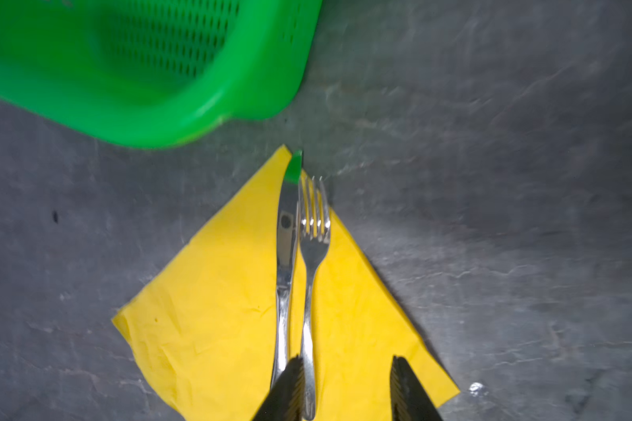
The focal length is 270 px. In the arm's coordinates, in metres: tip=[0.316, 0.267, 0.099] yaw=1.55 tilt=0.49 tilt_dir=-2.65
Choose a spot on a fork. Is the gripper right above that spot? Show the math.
Fork: pixel (314, 230)
Spot straight below the gripper: (377, 293)
Error right in the picture ≈ -0.045 m
Error up in the picture ≈ 0.040 m
Picture right, in the arm's axes = (cos(yaw), sin(yaw)) = (cos(1.55), sin(1.55)) = (0.021, 1.000)
Picture up, in the arm's axes = (-sin(yaw), cos(yaw)) = (-1.000, 0.021)
Move = error right × picture right + error up × picture up = -0.045 × (0.021, 1.000) + 0.040 × (-1.000, 0.021) = (-0.041, -0.044) m
Target = tip + move = (0.316, 0.267) + (-0.041, -0.044) = (0.275, 0.223) m
Length of the move = √((-0.041)² + (-0.044)²) = 0.060 m
Lined up (within 0.02 m)? 0.060 ≥ 0.02, so no
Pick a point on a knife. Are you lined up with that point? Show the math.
Knife: pixel (287, 196)
Spot straight below the gripper: (377, 293)
Error right in the picture ≈ -0.064 m
Error up in the picture ≈ 0.063 m
Picture right, in the arm's axes = (cos(yaw), sin(yaw)) = (cos(1.55), sin(1.55)) = (0.021, 1.000)
Picture up, in the arm's axes = (-sin(yaw), cos(yaw)) = (-1.000, 0.021)
Move = error right × picture right + error up × picture up = -0.064 × (0.021, 1.000) + 0.063 × (-1.000, 0.021) = (-0.064, -0.063) m
Target = tip + move = (0.316, 0.267) + (-0.064, -0.063) = (0.252, 0.204) m
Length of the move = √((-0.064)² + (-0.063)²) = 0.090 m
Lined up (within 0.02 m)? 0.090 ≥ 0.02, so no
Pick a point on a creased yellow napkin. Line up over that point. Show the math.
Creased yellow napkin: pixel (197, 324)
Spot straight below the gripper: (377, 293)
Error right in the picture ≈ -0.146 m
Error up in the picture ≈ -0.033 m
Picture right, in the arm's axes = (cos(yaw), sin(yaw)) = (cos(1.55), sin(1.55)) = (0.021, 1.000)
Picture up, in the arm's axes = (-sin(yaw), cos(yaw)) = (-1.000, 0.021)
Move = error right × picture right + error up × picture up = -0.146 × (0.021, 1.000) + (-0.033) × (-1.000, 0.021) = (0.030, -0.147) m
Target = tip + move = (0.316, 0.267) + (0.030, -0.147) = (0.346, 0.120) m
Length of the move = √(0.030² + (-0.147)²) = 0.150 m
Lined up before the move (within 0.02 m)? 0.150 ≥ 0.02, so no
